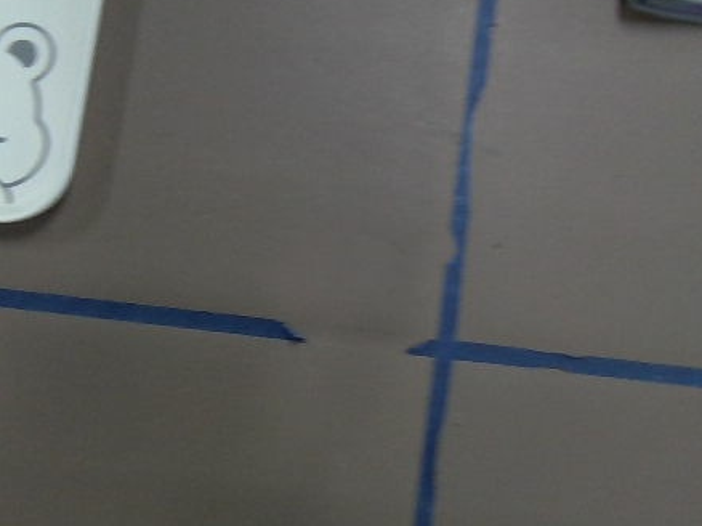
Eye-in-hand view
Relative to the camera, point (319, 16) sits at a depth of 40.5 cm.
The distance separating point (542, 47) and point (395, 294) is roughly 15.9 cm.
The range from the camera to point (223, 453) is 38.0 cm.
The camera sees point (395, 294) at a depth of 39.3 cm.
